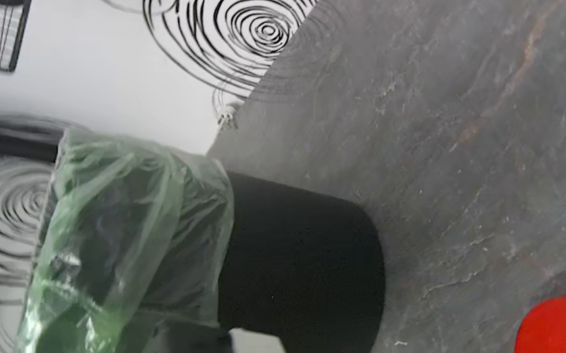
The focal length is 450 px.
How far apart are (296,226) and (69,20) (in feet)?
1.831

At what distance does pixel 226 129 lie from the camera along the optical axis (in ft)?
2.987

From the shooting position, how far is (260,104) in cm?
77.2

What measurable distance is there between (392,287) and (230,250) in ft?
0.489

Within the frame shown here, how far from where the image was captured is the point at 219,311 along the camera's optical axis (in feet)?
1.088

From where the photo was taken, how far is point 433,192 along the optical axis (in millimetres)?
368

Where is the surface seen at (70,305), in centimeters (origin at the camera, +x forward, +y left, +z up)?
(28.6, 11.0, -6.6)

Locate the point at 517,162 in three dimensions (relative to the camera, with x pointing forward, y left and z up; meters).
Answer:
(0.293, -0.167, 0.010)

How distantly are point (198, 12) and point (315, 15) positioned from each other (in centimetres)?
19.4

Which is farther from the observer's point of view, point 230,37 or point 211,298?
point 230,37

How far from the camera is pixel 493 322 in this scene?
0.290 meters

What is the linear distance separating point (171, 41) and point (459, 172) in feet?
1.905

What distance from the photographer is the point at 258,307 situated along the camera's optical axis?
1.138 feet

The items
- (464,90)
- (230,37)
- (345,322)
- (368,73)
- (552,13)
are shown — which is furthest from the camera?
(230,37)

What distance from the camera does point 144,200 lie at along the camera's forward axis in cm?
31.4

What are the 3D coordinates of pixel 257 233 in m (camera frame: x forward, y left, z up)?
(0.359, 0.015, -0.040)

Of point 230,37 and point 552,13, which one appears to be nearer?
point 552,13

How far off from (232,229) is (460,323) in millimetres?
181

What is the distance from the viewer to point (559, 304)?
8.67 inches

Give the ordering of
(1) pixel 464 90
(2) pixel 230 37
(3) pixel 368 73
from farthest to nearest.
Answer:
(2) pixel 230 37 → (3) pixel 368 73 → (1) pixel 464 90

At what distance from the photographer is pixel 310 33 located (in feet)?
2.137

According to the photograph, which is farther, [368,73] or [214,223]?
[368,73]

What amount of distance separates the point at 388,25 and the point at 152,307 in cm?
34.1
